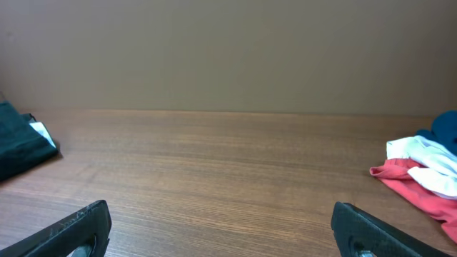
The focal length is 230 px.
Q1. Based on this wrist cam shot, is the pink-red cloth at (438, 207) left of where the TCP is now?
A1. No

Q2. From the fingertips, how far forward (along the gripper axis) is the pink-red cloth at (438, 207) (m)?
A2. 0.154

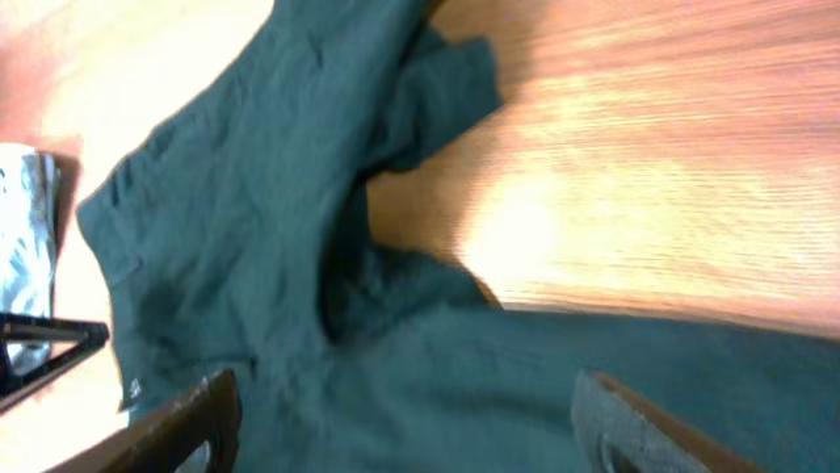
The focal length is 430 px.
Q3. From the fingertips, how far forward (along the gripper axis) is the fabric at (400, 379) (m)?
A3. 0.122

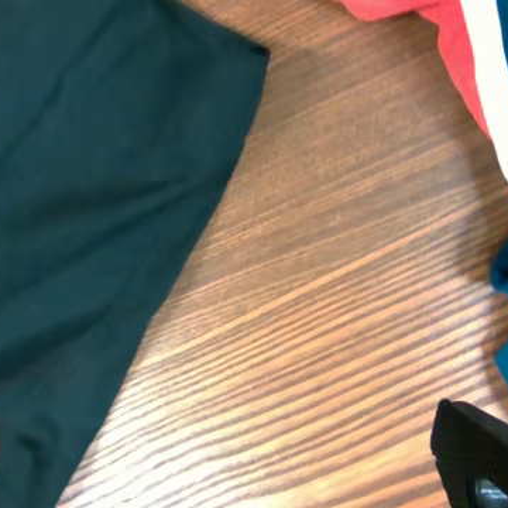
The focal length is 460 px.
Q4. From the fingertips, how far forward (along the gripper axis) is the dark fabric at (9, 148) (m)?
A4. 0.216

